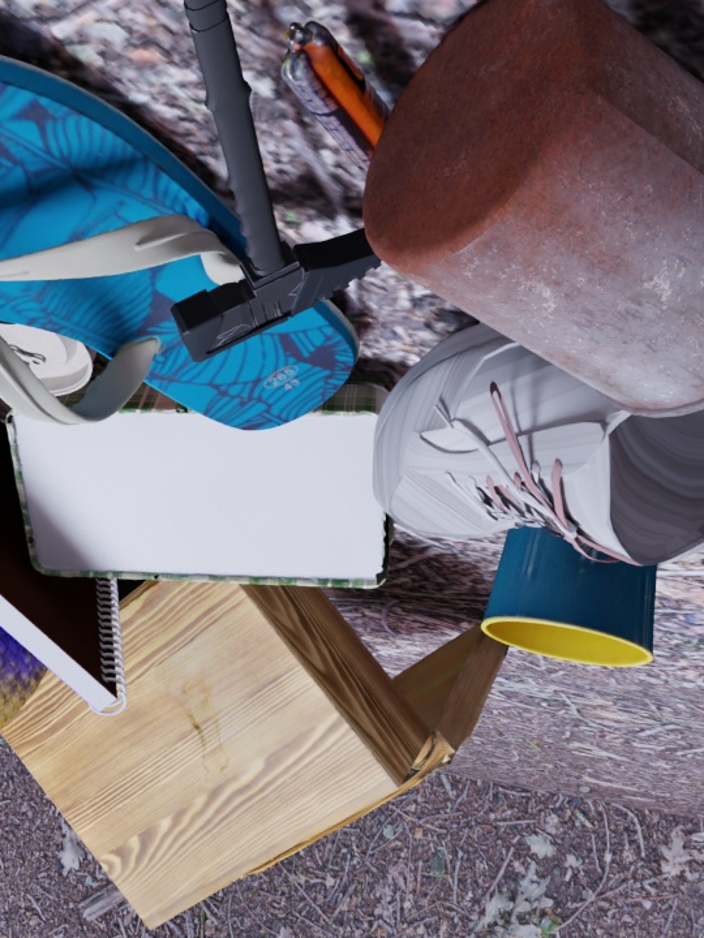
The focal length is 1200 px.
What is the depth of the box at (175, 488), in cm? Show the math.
Edge pixels: (19, 495), (373, 488)
Actual size ~ 19.3 cm
Apparent size = sqrt((373 - 19)**2 + (495 - 488)**2) = 354 px
Depth = focal length * actual size / apparent size = 1200 * 19.3 / 354 = 65.4 cm
